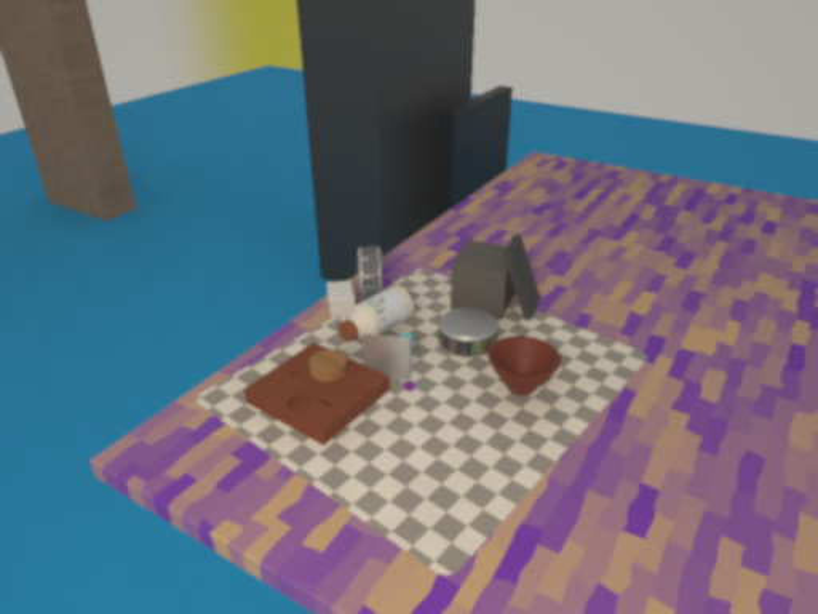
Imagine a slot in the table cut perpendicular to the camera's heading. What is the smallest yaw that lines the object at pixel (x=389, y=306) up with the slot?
47 deg.

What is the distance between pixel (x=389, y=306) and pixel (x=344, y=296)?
9.2 cm.

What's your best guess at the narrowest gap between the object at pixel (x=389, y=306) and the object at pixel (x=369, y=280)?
1.1 cm.

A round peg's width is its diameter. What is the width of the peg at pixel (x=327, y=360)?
4.9 cm.

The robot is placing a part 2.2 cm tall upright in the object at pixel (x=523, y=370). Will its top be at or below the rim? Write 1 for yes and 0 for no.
1

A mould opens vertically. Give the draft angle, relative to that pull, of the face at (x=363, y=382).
89 deg.

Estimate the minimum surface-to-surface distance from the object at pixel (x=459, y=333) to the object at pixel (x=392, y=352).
5.9 cm.

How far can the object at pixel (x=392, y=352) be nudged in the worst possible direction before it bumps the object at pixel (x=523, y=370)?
9.9 cm.

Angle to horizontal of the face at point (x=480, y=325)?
0 deg.

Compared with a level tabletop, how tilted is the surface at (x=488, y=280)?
90 deg.

